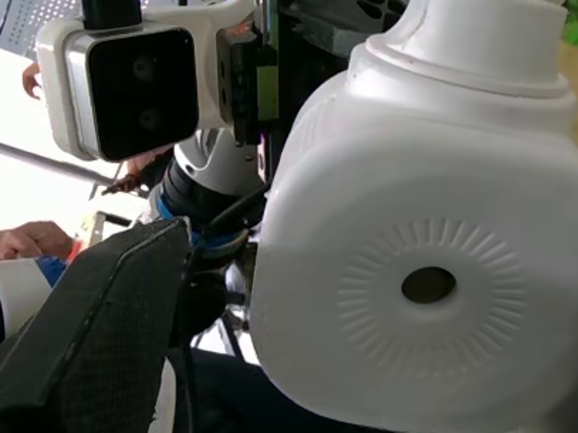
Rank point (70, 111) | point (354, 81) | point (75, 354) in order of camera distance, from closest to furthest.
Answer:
point (75, 354)
point (354, 81)
point (70, 111)

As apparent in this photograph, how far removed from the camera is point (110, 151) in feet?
0.582

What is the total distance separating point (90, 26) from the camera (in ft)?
0.568

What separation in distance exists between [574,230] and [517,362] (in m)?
0.026

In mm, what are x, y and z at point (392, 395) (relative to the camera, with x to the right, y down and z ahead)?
(18, 30, 96)

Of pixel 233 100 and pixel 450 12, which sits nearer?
pixel 450 12

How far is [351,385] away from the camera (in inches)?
3.78

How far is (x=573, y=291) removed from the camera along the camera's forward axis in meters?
0.079

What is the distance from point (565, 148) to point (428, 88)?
2.1 centimetres

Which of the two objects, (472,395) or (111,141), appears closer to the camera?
(472,395)

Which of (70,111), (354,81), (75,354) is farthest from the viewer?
(70,111)

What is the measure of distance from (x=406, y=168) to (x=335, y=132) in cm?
1.1

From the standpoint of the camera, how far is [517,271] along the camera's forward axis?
0.080 meters

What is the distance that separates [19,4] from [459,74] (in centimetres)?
140.6

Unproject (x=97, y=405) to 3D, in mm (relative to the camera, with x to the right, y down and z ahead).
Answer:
(-22, 22, 70)

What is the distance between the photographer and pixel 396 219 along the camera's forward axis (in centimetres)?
7.9

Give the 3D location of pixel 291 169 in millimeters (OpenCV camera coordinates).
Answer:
(1, -7, 80)

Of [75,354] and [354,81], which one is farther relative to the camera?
[354,81]

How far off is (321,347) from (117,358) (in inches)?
1.30

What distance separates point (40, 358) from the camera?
0.064 m

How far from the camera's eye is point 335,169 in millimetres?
76

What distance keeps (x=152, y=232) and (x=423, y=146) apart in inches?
1.95

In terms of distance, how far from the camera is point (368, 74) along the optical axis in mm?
82
